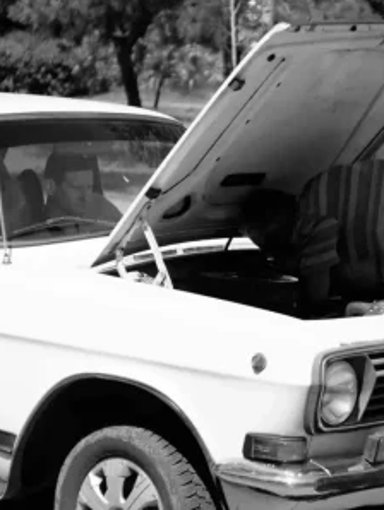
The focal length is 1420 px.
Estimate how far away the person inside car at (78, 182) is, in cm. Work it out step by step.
Endpoints: (45, 212), (121, 212)
Real size ≈ 30.3 cm
Size in pixels = 121 − 45 = 76 px
Depth = focal length × real size ÷ size in pixels = 1420 × 30.3 ÷ 76 = 566.1 cm
